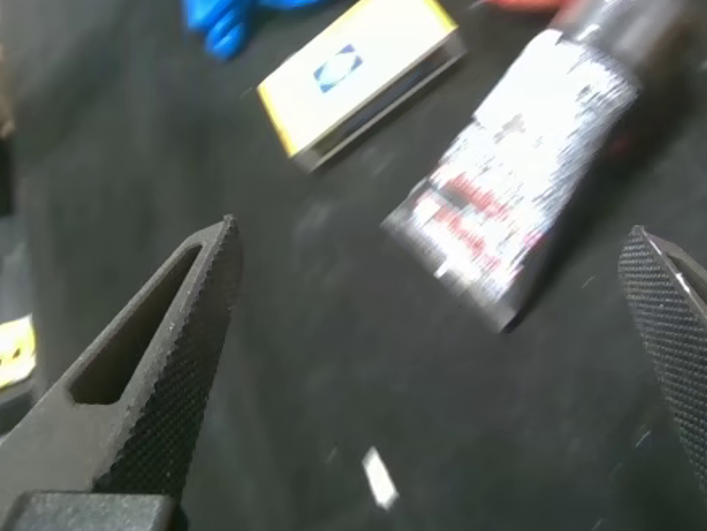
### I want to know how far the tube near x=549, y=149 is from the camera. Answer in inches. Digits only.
7

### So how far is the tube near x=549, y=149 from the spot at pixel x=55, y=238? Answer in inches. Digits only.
14

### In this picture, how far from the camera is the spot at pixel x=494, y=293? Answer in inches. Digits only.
8

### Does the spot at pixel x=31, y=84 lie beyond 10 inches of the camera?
yes

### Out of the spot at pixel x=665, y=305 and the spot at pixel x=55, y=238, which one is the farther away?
spot at pixel x=55, y=238

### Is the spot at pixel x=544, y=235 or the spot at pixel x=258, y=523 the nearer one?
spot at pixel x=544, y=235

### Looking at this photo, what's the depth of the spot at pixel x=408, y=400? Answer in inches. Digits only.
8

